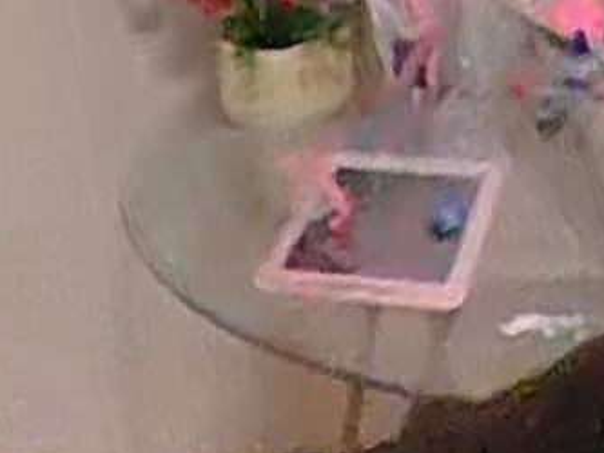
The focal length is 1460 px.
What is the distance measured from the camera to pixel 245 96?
112.7cm

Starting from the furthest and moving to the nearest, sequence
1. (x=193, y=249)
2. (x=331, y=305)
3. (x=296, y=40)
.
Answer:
(x=193, y=249)
(x=296, y=40)
(x=331, y=305)

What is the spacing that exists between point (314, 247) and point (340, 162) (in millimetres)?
117

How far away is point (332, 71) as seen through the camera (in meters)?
1.18

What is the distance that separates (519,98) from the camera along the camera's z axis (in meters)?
1.17

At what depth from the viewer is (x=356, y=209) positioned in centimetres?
104.5

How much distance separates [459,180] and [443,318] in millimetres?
148

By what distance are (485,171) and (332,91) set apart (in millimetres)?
197

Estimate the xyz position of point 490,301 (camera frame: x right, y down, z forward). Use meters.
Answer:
(0.128, 0.051, 0.998)

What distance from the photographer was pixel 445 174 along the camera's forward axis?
1.09 metres

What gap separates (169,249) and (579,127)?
393 mm

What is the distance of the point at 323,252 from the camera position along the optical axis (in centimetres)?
104.4

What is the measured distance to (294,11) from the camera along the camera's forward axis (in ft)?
3.70

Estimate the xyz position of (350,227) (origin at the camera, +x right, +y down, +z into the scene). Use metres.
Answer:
(0.035, 0.001, 1.045)

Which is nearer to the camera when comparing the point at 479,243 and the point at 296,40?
the point at 479,243

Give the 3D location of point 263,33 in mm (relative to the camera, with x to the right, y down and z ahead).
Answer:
(-29, -148, 1114)

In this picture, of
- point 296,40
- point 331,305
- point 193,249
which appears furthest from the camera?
point 193,249

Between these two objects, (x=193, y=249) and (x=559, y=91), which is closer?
(x=559, y=91)

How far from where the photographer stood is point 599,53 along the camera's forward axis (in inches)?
47.87

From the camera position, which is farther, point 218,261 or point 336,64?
point 218,261

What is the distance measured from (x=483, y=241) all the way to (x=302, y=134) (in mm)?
241

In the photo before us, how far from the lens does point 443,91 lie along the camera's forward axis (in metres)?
1.19

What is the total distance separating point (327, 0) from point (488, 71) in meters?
0.17
